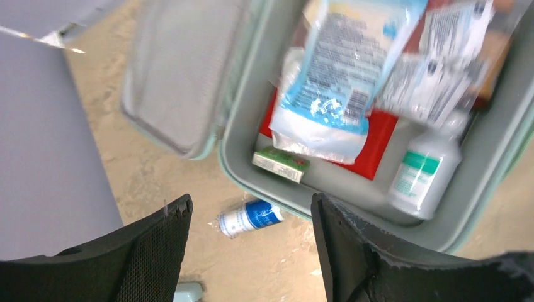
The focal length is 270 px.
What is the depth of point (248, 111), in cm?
28.2
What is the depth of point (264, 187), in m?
0.262
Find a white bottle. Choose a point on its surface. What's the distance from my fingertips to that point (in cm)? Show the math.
Where the fingertips would meet: at (256, 199), depth ~ 14.8 cm
White bottle: at (432, 157), depth ~ 23.6 cm
Ahead = object depth - fingertip depth = 23.6 - 14.8 = 8.8 cm
Right of the fingertips ~ 15.0 cm
Down from the fingertips ~ -2.1 cm
Straight-line distance = sqrt(ahead**2 + right**2 + down**2) = sqrt(8.8**2 + 15.0**2 + (-2.1)**2) = 17.5 cm
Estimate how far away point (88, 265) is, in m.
0.063
